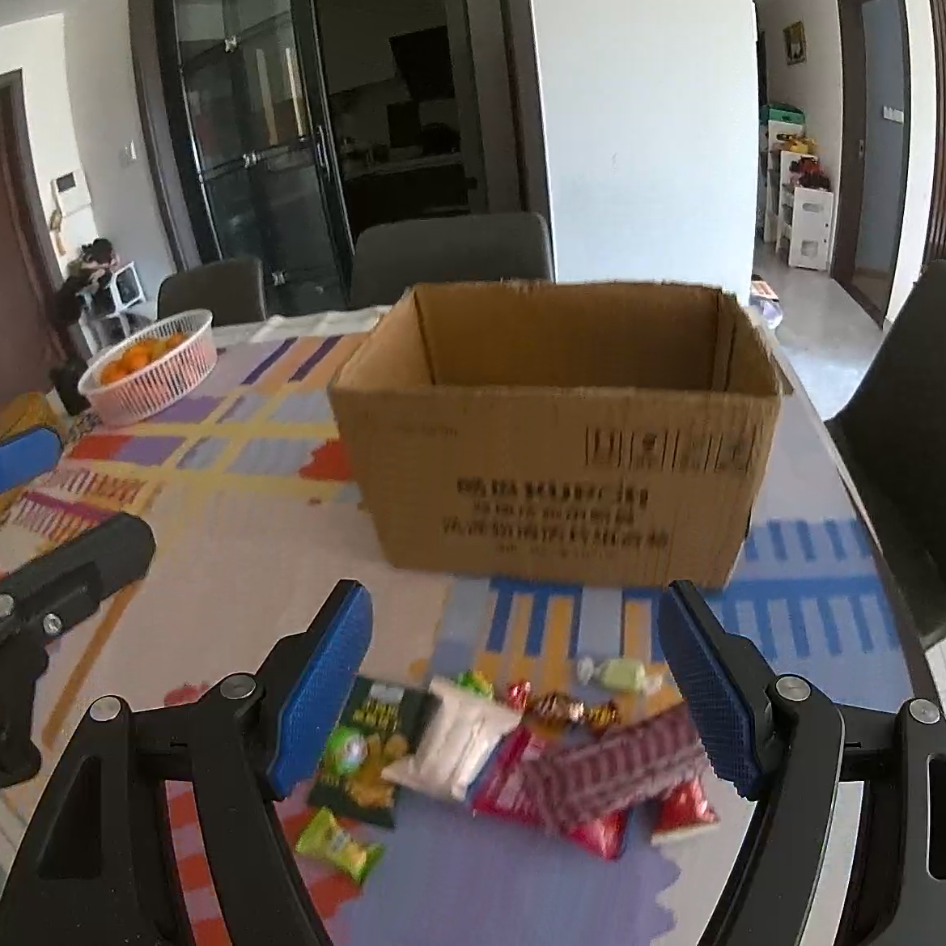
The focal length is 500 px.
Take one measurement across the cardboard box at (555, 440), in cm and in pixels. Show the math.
Real size ≈ 20.2 cm
Edge pixels: (553, 579), (558, 285)
Size in the image = √((558 − 553)² + (579 − 285)²) = 294 px
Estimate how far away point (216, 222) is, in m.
1.647
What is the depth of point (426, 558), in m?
0.327
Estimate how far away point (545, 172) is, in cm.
125.4
